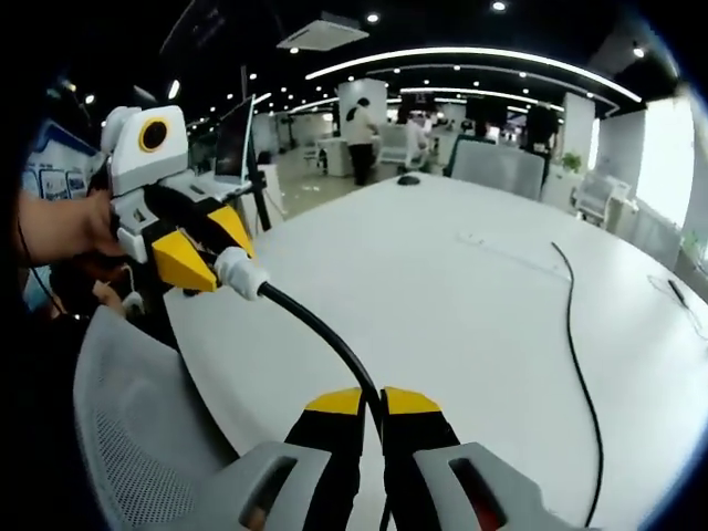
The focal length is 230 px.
- When you look at this photo, can you tell me which of the two, the gland located at [237, 269] or point [378, 339], is positioned farther away from the camera that took it?
- Of the gland located at [237, 269] and point [378, 339], the one farther from the camera is point [378, 339].
- When you look at this photo, can you tell me which of the two, point [224, 123] or point [266, 128], is positioned farther away from the camera that took it?
- Of point [224, 123] and point [266, 128], the one farther from the camera is point [266, 128].
- When you look at this photo, can you tell me which of the two, point [430, 408] or point [389, 131], is positioned farther away from the camera that took it?
- Of point [430, 408] and point [389, 131], the one farther from the camera is point [389, 131].
- When you look at this photo, can you tell me which of the two, point [410, 333] or point [417, 155], is positioned farther away from the camera that took it?
- Of point [410, 333] and point [417, 155], the one farther from the camera is point [417, 155].
- How much is the distance from point [378, 339] to the gland located at [237, 269]? Round it.
- Going straight from point [378, 339] to the gland located at [237, 269] covers 24 cm.
